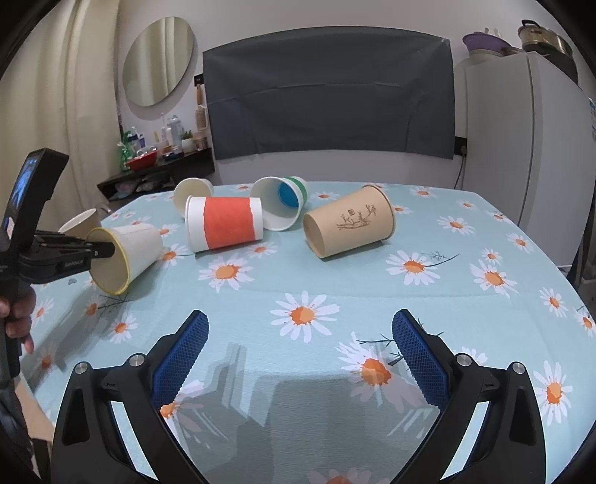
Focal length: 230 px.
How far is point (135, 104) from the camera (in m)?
0.92
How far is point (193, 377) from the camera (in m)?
0.13
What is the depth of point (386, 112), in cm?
79.7
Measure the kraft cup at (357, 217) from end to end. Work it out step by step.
Actual size ≈ 10.1 cm
Endpoints: (305, 233), (392, 207)
Size in pixels = √((392 − 305)² + (233 − 207)²) = 91 px
